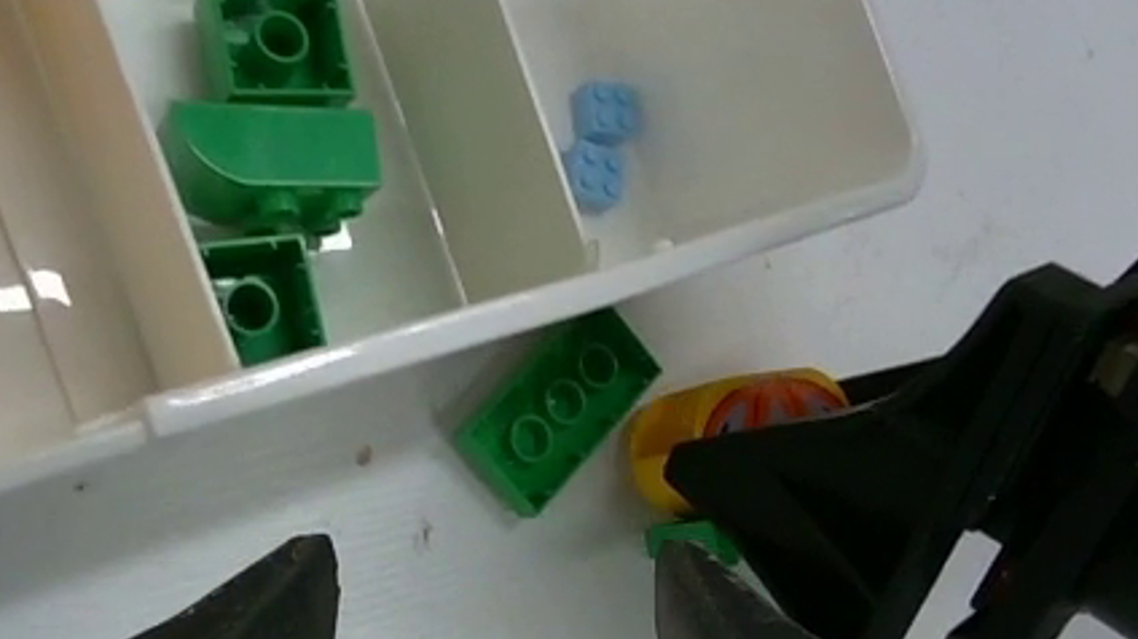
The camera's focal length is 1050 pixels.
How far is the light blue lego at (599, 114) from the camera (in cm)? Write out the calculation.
Actual span ≈ 2.2 cm
Edge pixels: (573, 114), (642, 114)
Span in pixels = 642 - 573 = 69 px
Depth = focal length * actual span / span in pixels = 1050 * 2.2 / 69 = 33.5 cm
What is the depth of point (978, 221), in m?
0.417
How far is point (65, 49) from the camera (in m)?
0.221
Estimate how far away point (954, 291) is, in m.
0.405
